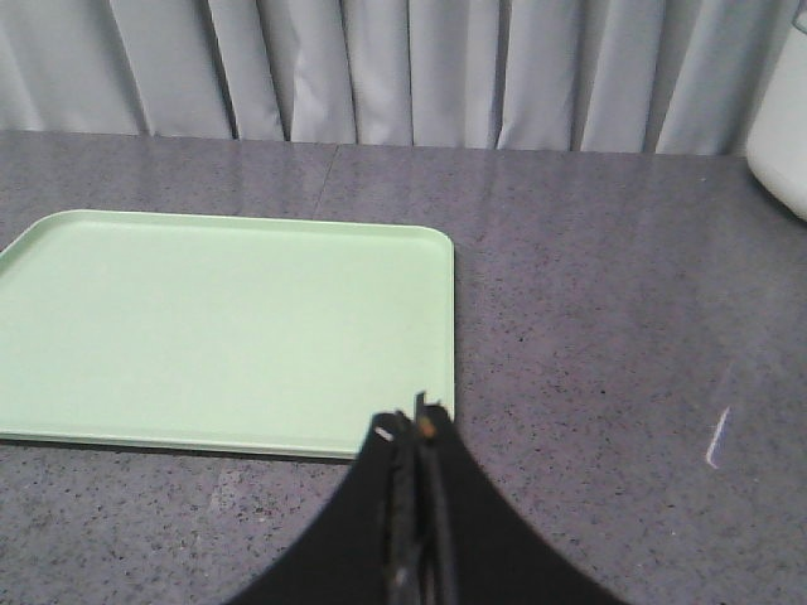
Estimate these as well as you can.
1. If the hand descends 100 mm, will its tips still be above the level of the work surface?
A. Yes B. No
A
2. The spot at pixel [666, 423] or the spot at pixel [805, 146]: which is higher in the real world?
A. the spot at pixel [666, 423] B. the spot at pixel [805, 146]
B
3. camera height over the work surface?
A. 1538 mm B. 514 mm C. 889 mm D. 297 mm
D
